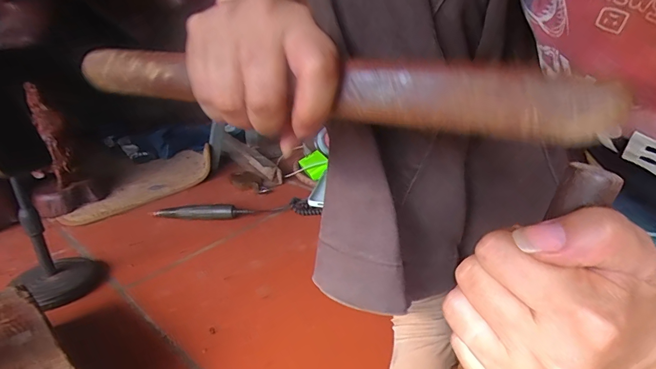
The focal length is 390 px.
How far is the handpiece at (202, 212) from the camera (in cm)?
74.2
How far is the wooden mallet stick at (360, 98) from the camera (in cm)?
20.7
